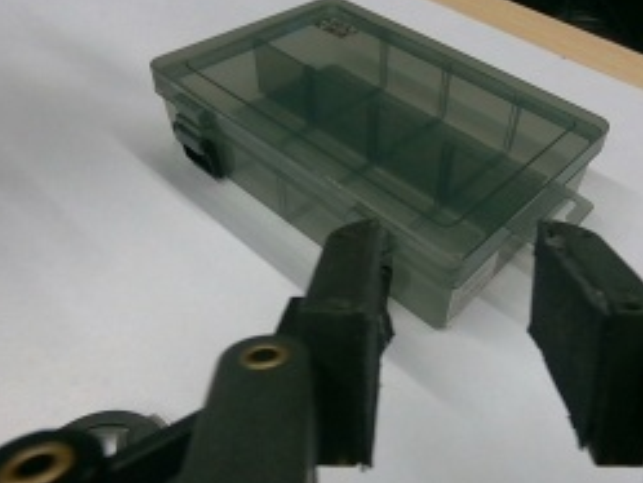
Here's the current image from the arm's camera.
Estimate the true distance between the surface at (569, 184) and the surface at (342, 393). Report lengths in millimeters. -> 226 millimeters.
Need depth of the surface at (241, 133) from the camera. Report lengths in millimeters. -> 263 millimeters.
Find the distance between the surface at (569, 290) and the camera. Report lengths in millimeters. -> 76 millimeters.
